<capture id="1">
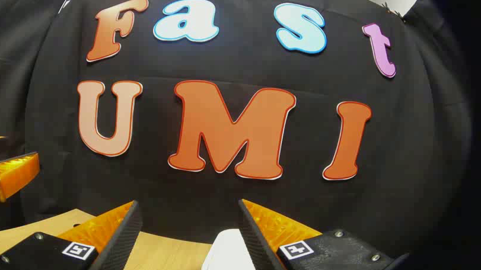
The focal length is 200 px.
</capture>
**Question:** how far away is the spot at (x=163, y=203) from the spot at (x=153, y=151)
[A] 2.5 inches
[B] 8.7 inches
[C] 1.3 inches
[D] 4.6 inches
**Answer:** [B] 8.7 inches

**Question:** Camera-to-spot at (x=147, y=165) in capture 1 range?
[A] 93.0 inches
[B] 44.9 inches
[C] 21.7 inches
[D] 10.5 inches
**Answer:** [C] 21.7 inches

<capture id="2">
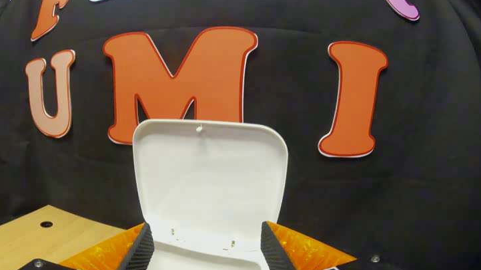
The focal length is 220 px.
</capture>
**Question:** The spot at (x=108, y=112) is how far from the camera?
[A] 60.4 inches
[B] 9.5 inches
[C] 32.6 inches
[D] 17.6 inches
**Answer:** [D] 17.6 inches

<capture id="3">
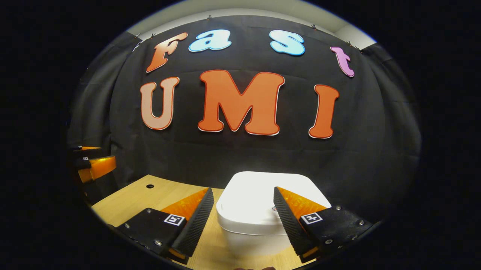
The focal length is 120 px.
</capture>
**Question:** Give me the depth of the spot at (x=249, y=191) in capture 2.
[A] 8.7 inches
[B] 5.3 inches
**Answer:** [A] 8.7 inches

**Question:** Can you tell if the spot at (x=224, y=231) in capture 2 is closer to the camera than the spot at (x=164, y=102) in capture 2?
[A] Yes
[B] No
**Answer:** [A] Yes

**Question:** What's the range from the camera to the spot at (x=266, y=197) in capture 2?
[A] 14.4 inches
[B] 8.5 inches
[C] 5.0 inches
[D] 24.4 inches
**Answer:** [B] 8.5 inches

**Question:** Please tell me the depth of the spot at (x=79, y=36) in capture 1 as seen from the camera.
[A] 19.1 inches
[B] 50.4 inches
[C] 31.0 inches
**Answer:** [A] 19.1 inches

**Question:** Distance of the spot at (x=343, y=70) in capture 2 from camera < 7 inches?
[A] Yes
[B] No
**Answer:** [B] No

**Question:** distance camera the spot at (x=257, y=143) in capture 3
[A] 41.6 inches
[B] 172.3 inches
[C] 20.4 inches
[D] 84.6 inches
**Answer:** [C] 20.4 inches

